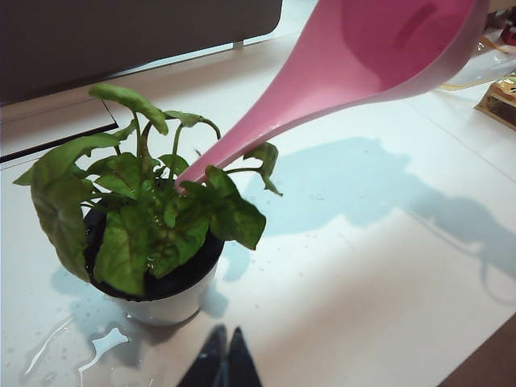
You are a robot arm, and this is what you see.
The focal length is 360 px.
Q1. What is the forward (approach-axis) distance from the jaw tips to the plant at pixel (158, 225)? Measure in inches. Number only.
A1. 6.1

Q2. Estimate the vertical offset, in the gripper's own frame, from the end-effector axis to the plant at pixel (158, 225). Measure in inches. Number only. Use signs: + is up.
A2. -2.7

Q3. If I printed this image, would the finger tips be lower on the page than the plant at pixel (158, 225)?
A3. yes

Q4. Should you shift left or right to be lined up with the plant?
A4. left

